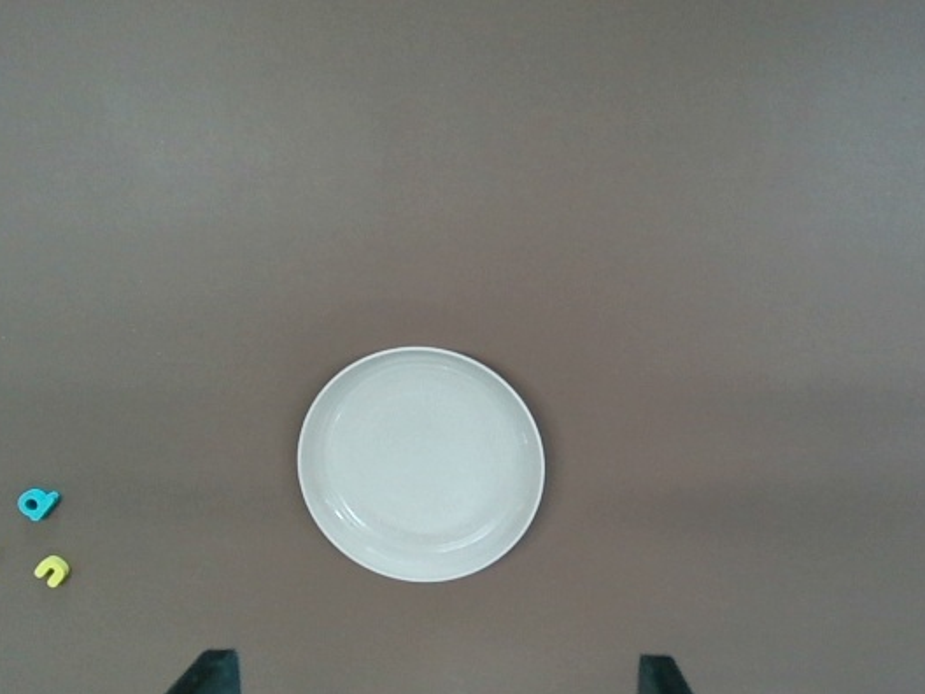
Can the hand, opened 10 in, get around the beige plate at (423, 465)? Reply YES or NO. YES
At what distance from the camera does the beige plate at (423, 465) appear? Around 56.4 cm.
